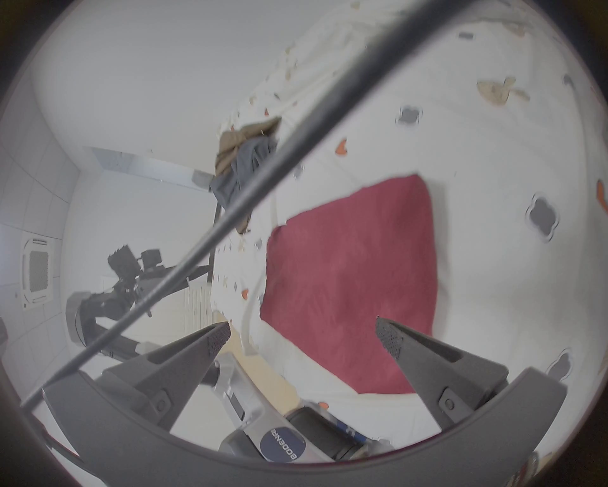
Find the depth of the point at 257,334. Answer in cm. 46 centimeters.
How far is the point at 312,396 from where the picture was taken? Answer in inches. 10 inches.
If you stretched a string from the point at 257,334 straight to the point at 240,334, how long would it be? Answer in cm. 10 centimeters.
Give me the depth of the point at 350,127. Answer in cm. 29 centimeters.
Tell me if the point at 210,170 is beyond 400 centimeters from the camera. No.
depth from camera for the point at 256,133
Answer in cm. 54 centimeters.
